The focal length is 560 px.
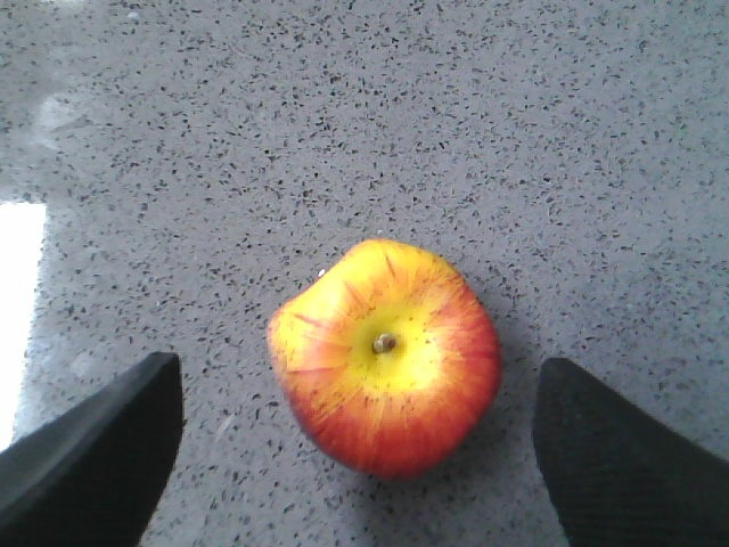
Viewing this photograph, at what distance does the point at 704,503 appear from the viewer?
6.5 centimetres

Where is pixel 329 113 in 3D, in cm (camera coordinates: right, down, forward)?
(-1.4, -6.0, 23.8)

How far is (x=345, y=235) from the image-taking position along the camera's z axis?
224 mm

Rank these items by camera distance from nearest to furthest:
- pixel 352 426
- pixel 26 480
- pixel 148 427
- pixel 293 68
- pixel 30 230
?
pixel 26 480
pixel 148 427
pixel 352 426
pixel 30 230
pixel 293 68

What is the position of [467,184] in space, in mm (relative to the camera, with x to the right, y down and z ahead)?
(44, -30, 236)

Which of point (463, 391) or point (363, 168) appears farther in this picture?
point (363, 168)

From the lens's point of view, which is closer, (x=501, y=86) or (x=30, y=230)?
(x=30, y=230)

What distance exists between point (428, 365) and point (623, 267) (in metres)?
0.122

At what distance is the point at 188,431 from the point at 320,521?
0.184 ft

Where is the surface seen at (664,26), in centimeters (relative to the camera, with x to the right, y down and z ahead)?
(14.2, -10.8, 26.6)

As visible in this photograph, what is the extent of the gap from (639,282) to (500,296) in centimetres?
5.9

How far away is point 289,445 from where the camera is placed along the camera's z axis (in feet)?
0.663

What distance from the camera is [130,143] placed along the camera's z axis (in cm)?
22.6

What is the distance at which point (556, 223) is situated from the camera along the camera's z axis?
0.235m

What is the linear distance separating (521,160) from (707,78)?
0.103m

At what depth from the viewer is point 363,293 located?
6.01 inches

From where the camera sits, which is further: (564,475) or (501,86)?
(501,86)

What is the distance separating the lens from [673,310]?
0.231 m

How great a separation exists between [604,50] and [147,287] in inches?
8.81

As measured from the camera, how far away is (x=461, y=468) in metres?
0.206

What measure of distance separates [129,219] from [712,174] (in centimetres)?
24.6

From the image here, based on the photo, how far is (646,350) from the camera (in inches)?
8.87

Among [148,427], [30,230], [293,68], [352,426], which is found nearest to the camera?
[148,427]
